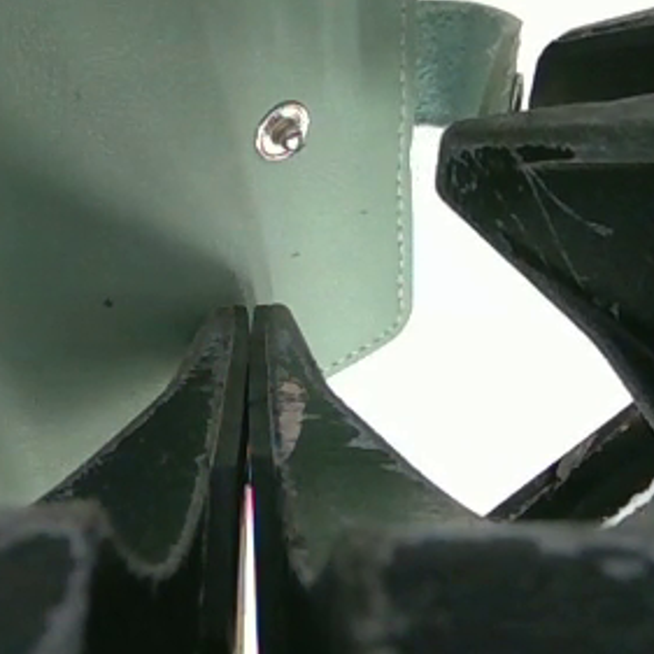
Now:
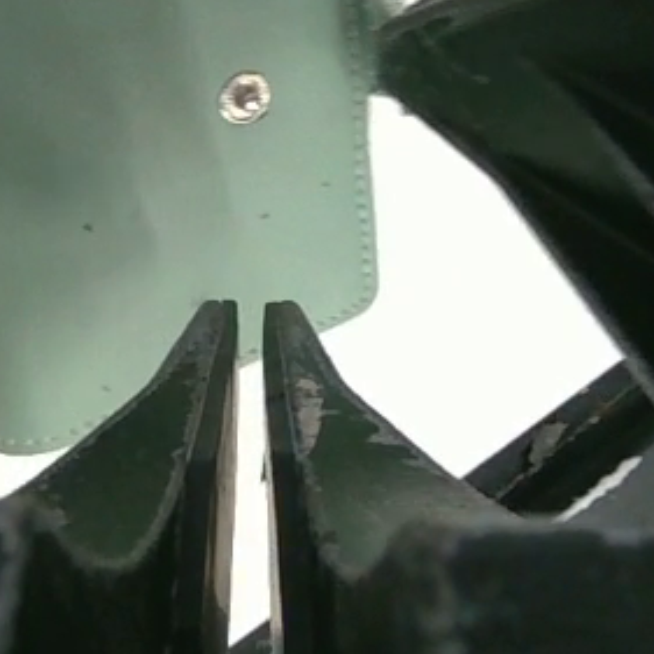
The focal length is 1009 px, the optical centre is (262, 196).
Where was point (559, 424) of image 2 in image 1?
[589, 443]
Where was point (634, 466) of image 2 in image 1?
out of view
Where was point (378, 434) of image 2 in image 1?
on the gripper
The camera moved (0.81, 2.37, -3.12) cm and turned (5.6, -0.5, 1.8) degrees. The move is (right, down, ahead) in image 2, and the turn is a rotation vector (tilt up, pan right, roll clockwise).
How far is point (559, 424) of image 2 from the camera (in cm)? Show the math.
Match in image 1: (589, 443)
Lens distortion: small
With the camera's turn undone = (589, 443) rotated by (-5.6, 0.5, -1.8) degrees = (618, 540)
Parallax in y = 540 − 424 = 116 px
Pixels from centre = 540 − 196 = 344 px
Depth = (focal length × move down − pixels from centre × move ahead) / parallax = (1009 × 2.37 − 344 × (-3.12)) / 116 = (2391.33 − (-1073.28)) / 116 = 3464.61 / 116 = 29.9 cm
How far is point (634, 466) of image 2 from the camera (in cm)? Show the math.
Match in image 1: out of view, so can't triangulate
Depth by eye ≈ 31.8 cm
